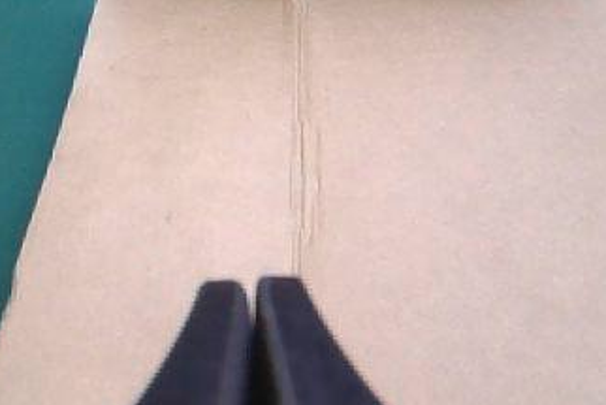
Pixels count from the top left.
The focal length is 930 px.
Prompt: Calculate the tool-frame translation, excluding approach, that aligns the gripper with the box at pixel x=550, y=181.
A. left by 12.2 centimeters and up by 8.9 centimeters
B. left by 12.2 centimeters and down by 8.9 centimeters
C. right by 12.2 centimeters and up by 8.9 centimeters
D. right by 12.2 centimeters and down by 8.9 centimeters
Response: D

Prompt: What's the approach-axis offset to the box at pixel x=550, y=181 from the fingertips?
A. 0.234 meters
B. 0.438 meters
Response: A

